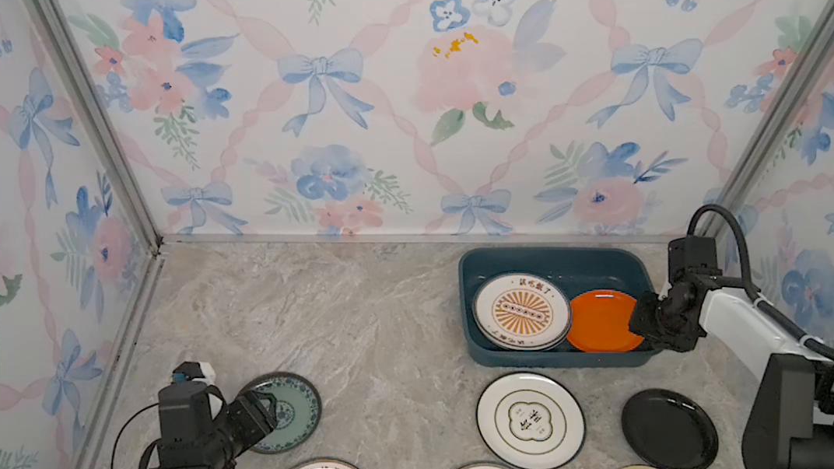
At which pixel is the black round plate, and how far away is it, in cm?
(667, 432), 94.3 cm
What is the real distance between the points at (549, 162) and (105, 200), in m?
0.852
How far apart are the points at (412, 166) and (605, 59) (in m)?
0.383
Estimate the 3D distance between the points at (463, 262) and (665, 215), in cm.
47.1
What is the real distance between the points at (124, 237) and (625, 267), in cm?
98.9
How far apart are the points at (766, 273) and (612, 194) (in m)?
0.317
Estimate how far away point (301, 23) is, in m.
0.921
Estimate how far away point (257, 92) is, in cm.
101.2
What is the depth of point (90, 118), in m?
1.003
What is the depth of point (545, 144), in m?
1.099
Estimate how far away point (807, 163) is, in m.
0.977
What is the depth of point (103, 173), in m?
1.086
